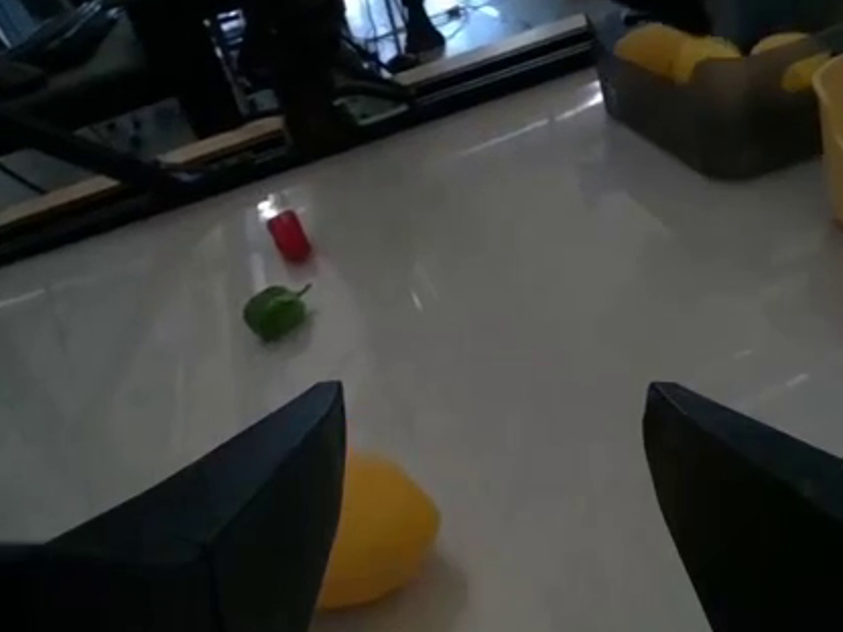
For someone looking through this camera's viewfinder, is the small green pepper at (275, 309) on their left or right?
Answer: left
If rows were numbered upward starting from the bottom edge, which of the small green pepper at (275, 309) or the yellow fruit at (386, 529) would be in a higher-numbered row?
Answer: the small green pepper
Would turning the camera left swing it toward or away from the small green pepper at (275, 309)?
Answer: toward
